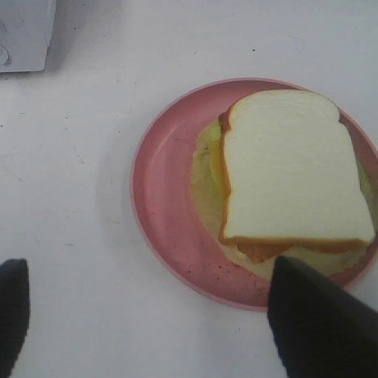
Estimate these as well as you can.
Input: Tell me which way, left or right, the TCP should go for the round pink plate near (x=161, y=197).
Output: right
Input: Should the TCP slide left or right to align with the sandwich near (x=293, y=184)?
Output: right
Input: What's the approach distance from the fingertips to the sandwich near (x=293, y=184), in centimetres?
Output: 18.8
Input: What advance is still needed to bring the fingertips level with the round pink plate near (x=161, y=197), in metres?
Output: 0.233
